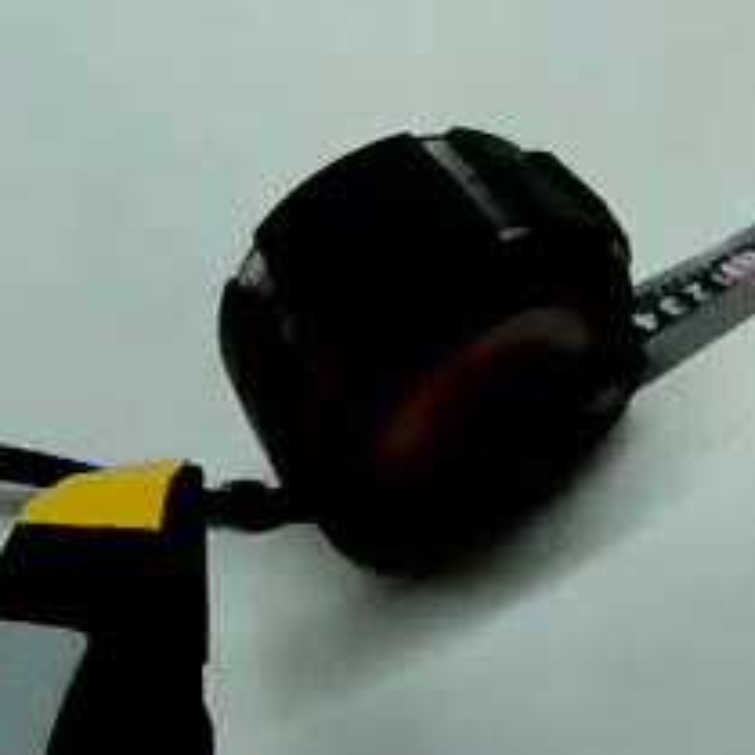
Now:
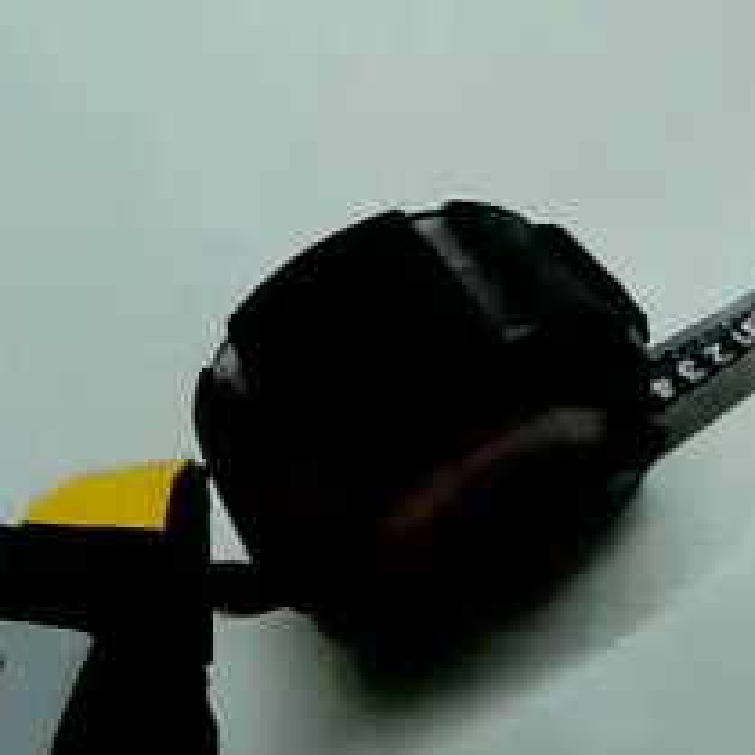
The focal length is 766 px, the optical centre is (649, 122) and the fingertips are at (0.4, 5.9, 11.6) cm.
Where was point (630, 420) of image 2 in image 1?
[614, 335]
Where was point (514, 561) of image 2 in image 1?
[505, 481]
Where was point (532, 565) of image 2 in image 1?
[522, 484]
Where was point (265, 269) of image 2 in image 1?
[288, 185]
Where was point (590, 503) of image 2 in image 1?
[575, 427]
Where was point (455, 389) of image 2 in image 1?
[458, 286]
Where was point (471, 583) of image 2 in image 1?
[469, 490]
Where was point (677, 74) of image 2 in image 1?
[665, 44]
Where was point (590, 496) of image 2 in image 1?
[575, 419]
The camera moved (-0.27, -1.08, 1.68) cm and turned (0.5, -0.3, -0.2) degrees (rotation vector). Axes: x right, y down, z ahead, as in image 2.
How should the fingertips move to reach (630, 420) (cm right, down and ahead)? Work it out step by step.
In image 1: (614, 335)
Lens distortion: too large to triangulate
Depth by eye ≈ 13.6 cm
Right of the camera ≈ -0.4 cm
Down from the camera ≈ 5.6 cm
Offset = (right, down, depth) - fingertips = (-0.4, 5.6, 13.6) - (0.4, 5.9, 11.6) = (-0.8, -0.3, 2.0) cm
If I closed now, would that point be between the fingertips? no
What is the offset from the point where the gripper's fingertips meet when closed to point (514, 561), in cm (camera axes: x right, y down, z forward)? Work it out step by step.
In image 1: (505, 481)
Lens distortion: too large to triangulate
Depth by eye ≈ 13.3 cm
Right of the camera ≈ -2.7 cm
Down from the camera ≈ 8.8 cm
Offset = (right, down, depth) - fingertips = (-2.7, 8.8, 13.3) - (0.4, 5.9, 11.6) = (-3.1, 2.9, 1.7) cm
If I closed now, would that point be between the fingertips? no
